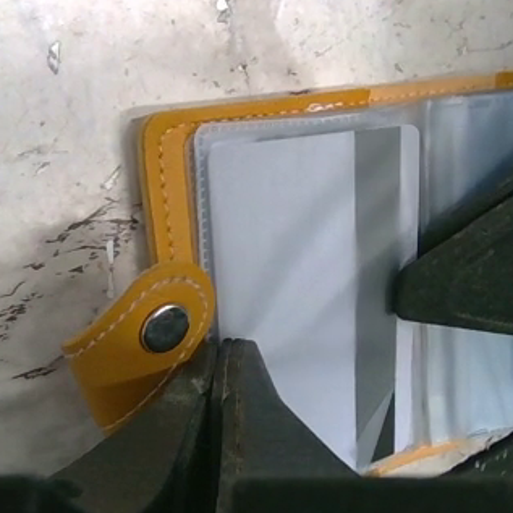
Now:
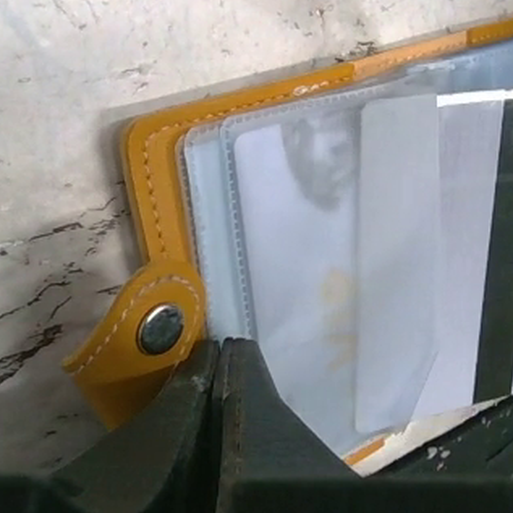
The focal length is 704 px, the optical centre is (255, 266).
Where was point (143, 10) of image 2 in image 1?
[36, 89]
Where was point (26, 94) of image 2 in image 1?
out of view
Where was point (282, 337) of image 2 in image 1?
hidden
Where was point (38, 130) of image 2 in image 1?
out of view
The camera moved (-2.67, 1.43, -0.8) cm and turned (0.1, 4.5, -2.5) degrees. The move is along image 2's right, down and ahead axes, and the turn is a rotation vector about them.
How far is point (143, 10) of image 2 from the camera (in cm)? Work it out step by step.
In image 1: (36, 89)
Lens distortion: small
Without the rotation = (36, 89) rotated by (-0.1, -4.5, 2.5) degrees = (-18, 75)
Shift in x = -18 - 143 = -161 px
Pixels from centre = -18 - 255 = -273 px
Depth = (focal length × move right - pixels from centre × move ahead) / shift = (704 × (-2.67) - (-273) × (-0.8)) / (-161) = (-1879.68 - 218.4) / (-161) = -2098.08 / (-161) = 13.0 cm
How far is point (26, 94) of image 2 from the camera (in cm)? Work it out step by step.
In image 1: out of view, so can't triangulate
Depth ≈ 12.1 cm
